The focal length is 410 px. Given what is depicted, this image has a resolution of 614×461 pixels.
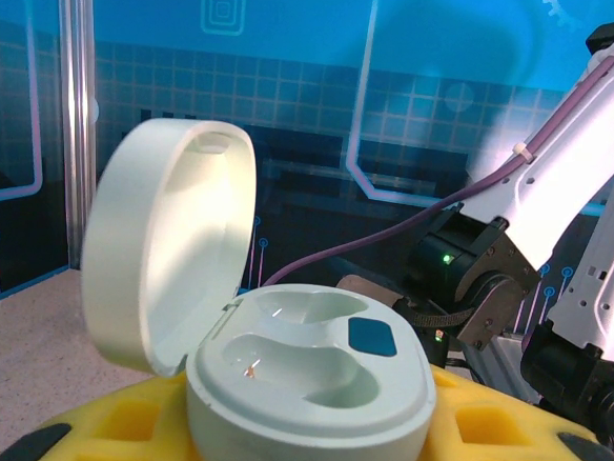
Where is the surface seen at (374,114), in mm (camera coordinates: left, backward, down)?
(-111, -671, -190)

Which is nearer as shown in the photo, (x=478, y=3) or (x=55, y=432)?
(x=55, y=432)

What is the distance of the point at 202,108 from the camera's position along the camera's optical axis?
71.5 cm

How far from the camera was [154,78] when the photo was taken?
71.6 cm

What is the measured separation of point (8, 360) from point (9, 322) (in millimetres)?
101

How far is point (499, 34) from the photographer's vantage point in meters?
0.615

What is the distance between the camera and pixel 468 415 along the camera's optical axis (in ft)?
0.241

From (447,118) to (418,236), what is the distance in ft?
0.648

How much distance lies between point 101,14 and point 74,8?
4.1 centimetres

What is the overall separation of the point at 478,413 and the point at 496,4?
27.30 inches

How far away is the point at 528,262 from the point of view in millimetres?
286

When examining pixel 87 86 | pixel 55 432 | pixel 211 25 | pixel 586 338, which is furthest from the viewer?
pixel 87 86

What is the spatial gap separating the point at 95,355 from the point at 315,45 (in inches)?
21.89

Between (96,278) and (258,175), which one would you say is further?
(258,175)

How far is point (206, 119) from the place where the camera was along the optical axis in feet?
2.357

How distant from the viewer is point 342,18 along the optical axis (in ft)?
2.115

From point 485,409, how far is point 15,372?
1.802 feet

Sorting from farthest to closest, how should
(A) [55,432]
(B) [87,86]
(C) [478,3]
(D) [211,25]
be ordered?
(B) [87,86]
(D) [211,25]
(C) [478,3]
(A) [55,432]

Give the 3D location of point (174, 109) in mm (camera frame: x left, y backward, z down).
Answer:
(235, -724, -213)

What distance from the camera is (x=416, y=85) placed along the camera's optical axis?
65.0cm

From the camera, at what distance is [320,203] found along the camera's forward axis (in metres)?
0.720

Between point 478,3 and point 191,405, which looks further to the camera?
point 478,3

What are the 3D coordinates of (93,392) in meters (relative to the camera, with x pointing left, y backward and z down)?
(0.237, -0.446, 0.179)
